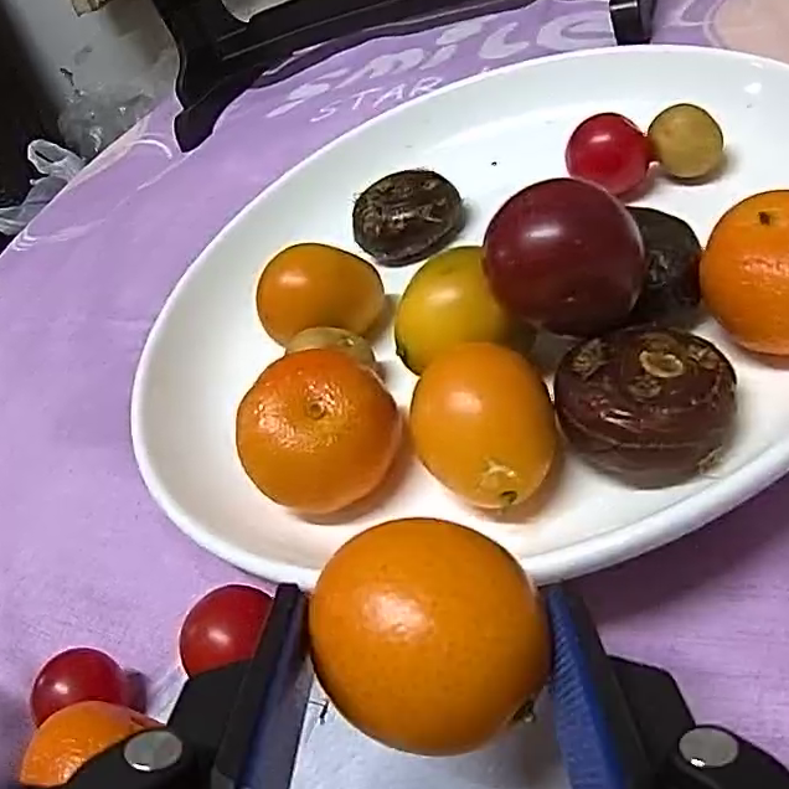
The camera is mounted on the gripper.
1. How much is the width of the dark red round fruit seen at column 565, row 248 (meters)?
0.038 m
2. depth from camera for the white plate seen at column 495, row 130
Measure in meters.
0.315 m
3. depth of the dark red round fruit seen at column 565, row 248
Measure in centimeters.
16.8 cm
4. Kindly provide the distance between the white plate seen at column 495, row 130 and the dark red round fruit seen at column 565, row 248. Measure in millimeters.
169 mm
